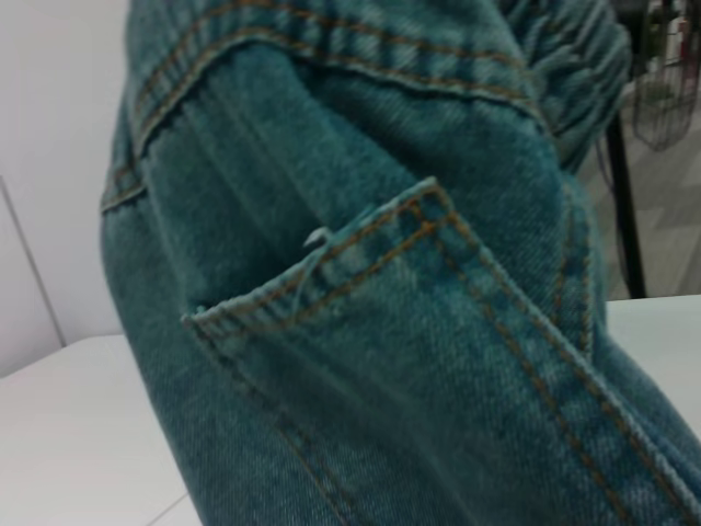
Operator: What is the distance between the camera and the surface at (x=27, y=87) (mm)? Just the number.
Robot: 911
Operator: closer one? the surface at (x=102, y=34) / the surface at (x=88, y=271)
Robot: surface at (x=102, y=34)
Operator: Estimate the real-world distance between the surface at (x=88, y=271) and the surface at (x=102, y=34). [mm] Just the number.
Robot: 341
Operator: Tell me the distance from the camera to the surface at (x=104, y=46). [mm] Just the number.
Robot: 849
Operator: Quick one: depth of the surface at (x=690, y=384) (mm)? Just the number.
Robot: 405
Operator: From where this photo was taken, how far away is the surface at (x=66, y=354) (mm)? Just the number.
Robot: 990
